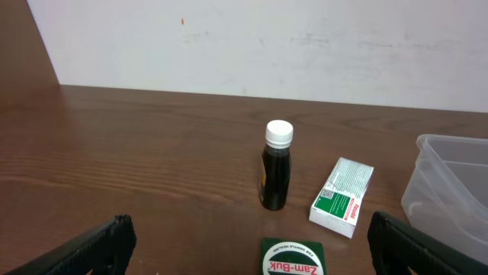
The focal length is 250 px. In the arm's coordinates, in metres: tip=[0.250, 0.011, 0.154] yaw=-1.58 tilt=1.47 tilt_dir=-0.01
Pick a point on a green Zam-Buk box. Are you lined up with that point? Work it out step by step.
Green Zam-Buk box: at (290, 257)
Where the gripper would land if it went straight down: below the picture
Offset right in the picture ≈ 0.051 m
Offset up in the picture ≈ 0.078 m
Picture right, in the arm's axes = (cos(yaw), sin(yaw)) = (cos(-1.58), sin(-1.58)) = (-0.009, -1.000)
Picture up, in the arm's axes = (-sin(yaw), cos(yaw)) = (1.000, -0.009)
Move = offset right * picture right + offset up * picture up = 0.051 * (-0.009, -1.000) + 0.078 * (1.000, -0.009) = (0.078, -0.052) m
New position = tip + move = (0.250, 0.011) + (0.078, -0.052) = (0.328, -0.041) m
Distance to move = sqrt(0.078^2 + (-0.052)^2) = 0.094 m
Lined up (within 0.02 m)? 0.094 >= 0.02, so no
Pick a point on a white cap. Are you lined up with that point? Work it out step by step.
White cap: at (278, 128)
Where the gripper would land if it went straight down: below the picture
Offset right in the picture ≈ 0.038 m
Offset up in the picture ≈ 0.169 m
Picture right, in the arm's axes = (cos(yaw), sin(yaw)) = (cos(-1.58), sin(-1.58)) = (-0.009, -1.000)
Picture up, in the arm's axes = (-sin(yaw), cos(yaw)) = (1.000, -0.009)
Move = offset right * picture right + offset up * picture up = 0.038 * (-0.009, -1.000) + 0.169 * (1.000, -0.009) = (0.169, -0.040) m
New position = tip + move = (0.250, 0.011) + (0.169, -0.040) = (0.419, -0.029) m
Distance to move = sqrt(0.169^2 + (-0.040)^2) = 0.174 m
Lined up (within 0.02 m)? 0.174 >= 0.02, so no
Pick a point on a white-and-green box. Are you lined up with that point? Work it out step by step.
White-and-green box: at (336, 206)
Where the gripper would land if it went straight down: below the picture
Offset right in the picture ≈ 0.113 m
Offset up in the picture ≈ 0.139 m
Picture right, in the arm's axes = (cos(yaw), sin(yaw)) = (cos(-1.58), sin(-1.58)) = (-0.009, -1.000)
Picture up, in the arm's axes = (-sin(yaw), cos(yaw)) = (1.000, -0.009)
Move = offset right * picture right + offset up * picture up = 0.113 * (-0.009, -1.000) + 0.139 * (1.000, -0.009) = (0.138, -0.114) m
New position = tip + move = (0.250, 0.011) + (0.138, -0.114) = (0.388, -0.103) m
Distance to move = sqrt(0.138^2 + (-0.114)^2) = 0.179 m
Lined up (within 0.02 m)? 0.179 >= 0.02, so no
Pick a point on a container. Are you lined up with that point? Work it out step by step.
Container: at (444, 199)
Where the gripper would land if it went straight down: below the picture
Offset right in the picture ≈ 0.216 m
Offset up in the picture ≈ 0.123 m
Picture right, in the arm's axes = (cos(yaw), sin(yaw)) = (cos(-1.58), sin(-1.58)) = (-0.009, -1.000)
Picture up, in the arm's axes = (-sin(yaw), cos(yaw)) = (1.000, -0.009)
Move = offset right * picture right + offset up * picture up = 0.216 * (-0.009, -1.000) + 0.123 * (1.000, -0.009) = (0.121, -0.217) m
New position = tip + move = (0.250, 0.011) + (0.121, -0.217) = (0.371, -0.206) m
Distance to move = sqrt(0.121^2 + (-0.217)^2) = 0.248 m
Lined up (within 0.02 m)? 0.248 >= 0.02, so no
